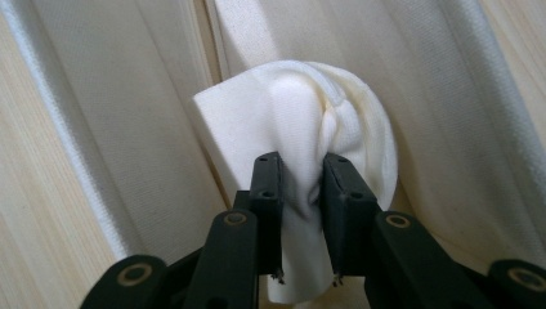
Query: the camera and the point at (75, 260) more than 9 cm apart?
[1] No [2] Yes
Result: 2
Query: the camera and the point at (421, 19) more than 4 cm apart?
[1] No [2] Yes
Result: 2
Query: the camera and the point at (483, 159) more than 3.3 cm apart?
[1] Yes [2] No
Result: 1
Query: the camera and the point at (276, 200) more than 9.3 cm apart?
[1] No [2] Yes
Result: 1
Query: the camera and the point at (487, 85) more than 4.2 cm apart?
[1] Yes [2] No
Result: 1
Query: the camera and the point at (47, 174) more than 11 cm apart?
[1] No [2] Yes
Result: 2
